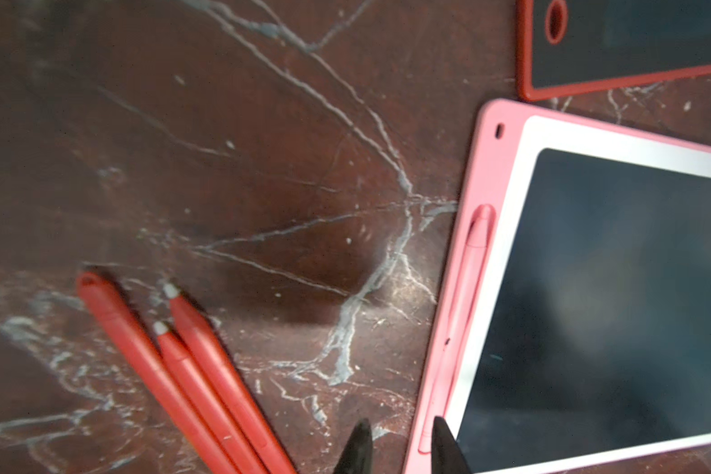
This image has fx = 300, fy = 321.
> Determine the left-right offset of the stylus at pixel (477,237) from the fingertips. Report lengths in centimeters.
Right 2.9 centimeters
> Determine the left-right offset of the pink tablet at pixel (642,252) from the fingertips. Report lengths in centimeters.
Right 11.4 centimeters
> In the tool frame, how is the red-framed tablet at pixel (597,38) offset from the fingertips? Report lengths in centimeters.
Right 6.5 centimeters, up 10.4 centimeters, forward 5.8 centimeters
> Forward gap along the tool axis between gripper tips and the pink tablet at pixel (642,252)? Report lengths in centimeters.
6.5 centimeters
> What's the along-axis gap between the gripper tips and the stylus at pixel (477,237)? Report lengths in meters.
0.044 meters
